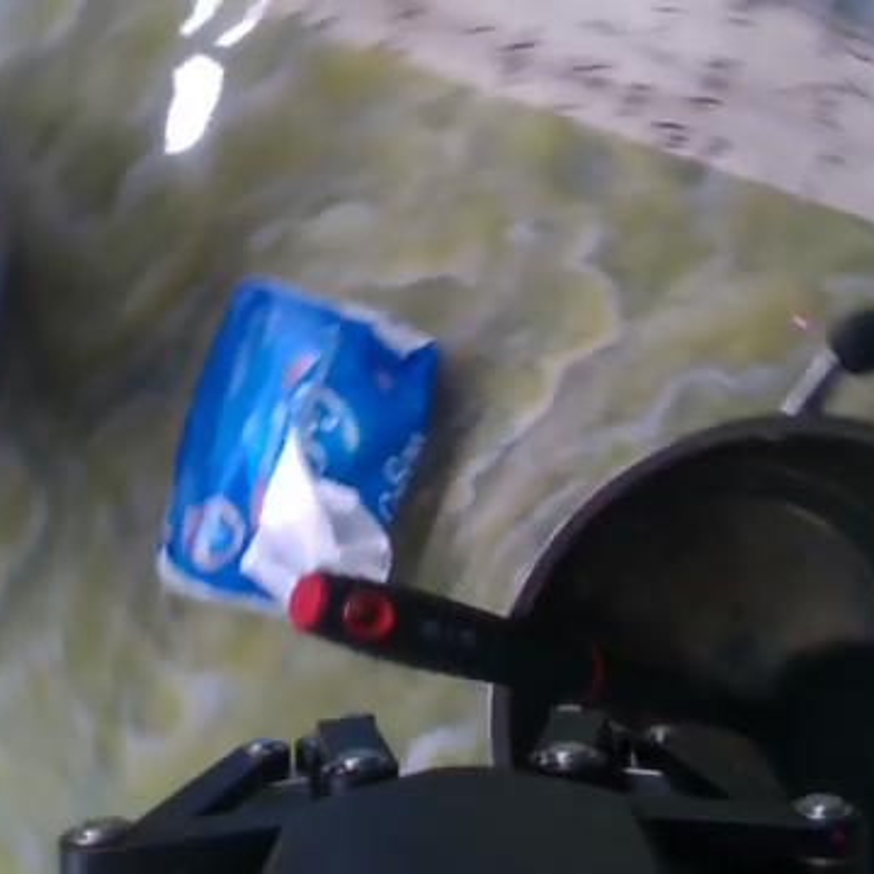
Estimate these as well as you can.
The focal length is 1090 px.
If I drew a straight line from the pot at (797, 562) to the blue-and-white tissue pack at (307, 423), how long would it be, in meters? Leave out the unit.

0.242

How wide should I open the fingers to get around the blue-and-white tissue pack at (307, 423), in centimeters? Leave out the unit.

10.8

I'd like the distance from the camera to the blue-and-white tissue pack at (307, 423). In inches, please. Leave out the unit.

19.5

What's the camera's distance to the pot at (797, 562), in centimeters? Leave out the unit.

52.7

